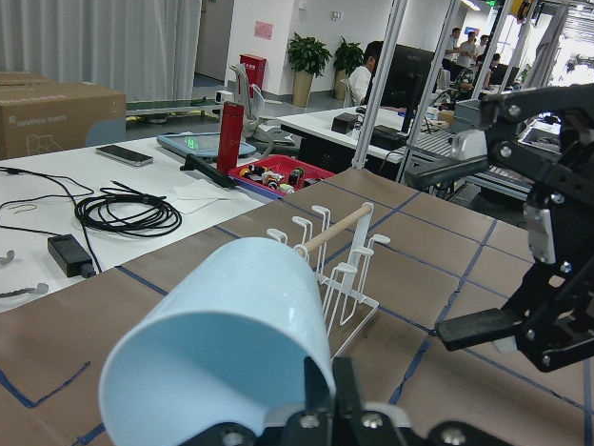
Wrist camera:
What's the z-distance of pixel (339, 338) from the camera? -> 67.2 centimeters, roughly.
Could you estimate how far pixel (87, 410) is from the camera? -> Somewhere near 48.0 centimeters.
how far away is pixel (470, 433) from the camera in this shot -> The depth is 10.4 centimeters.
What's the distance to pixel (446, 257) from the camera position? -> Close to 100.0 centimeters.
Okay, pixel (284, 126) versus pixel (49, 21): which one's closer to the camera? -> Pretty sure it's pixel (284, 126).
How far back from the lens is pixel (223, 205)? -> Maybe 119.7 centimeters.
